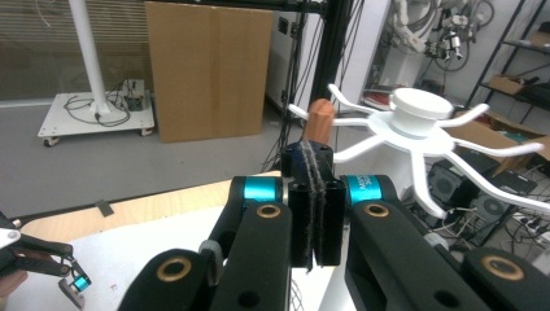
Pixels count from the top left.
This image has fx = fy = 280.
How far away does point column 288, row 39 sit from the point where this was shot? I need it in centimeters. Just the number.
207
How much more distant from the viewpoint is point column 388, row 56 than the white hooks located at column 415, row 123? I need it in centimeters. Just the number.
264
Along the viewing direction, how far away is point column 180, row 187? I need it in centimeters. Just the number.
160
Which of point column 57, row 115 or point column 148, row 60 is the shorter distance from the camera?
point column 57, row 115
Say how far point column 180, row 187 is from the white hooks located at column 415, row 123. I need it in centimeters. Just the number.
161
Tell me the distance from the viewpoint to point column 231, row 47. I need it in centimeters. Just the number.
174
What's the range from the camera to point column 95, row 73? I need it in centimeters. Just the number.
187
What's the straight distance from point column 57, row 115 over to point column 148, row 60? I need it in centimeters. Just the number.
76
